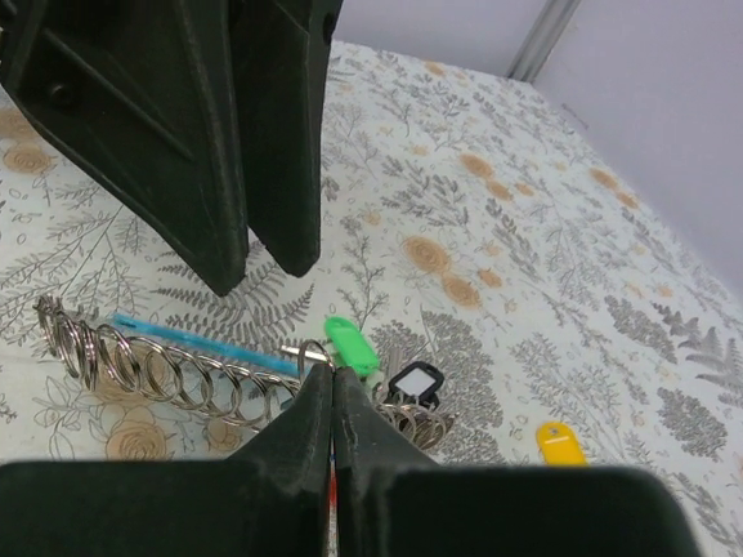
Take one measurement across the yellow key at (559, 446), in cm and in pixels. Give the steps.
True span ~ 2.3 cm
Opposite edges: (542, 454), (576, 439)
Span in pixels = sqrt((576 - 542)**2 + (454 - 439)**2) = 37 px
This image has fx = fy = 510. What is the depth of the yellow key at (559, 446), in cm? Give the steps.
Depth = focal length * true span / span in pixels = 510 * 2.3 / 37 = 31.7 cm
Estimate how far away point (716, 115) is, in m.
0.552
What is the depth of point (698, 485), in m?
0.326
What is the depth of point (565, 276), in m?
0.437
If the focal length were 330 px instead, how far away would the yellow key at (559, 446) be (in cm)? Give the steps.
Depth = focal length * true span / span in pixels = 330 * 2.3 / 37 = 20.5 cm
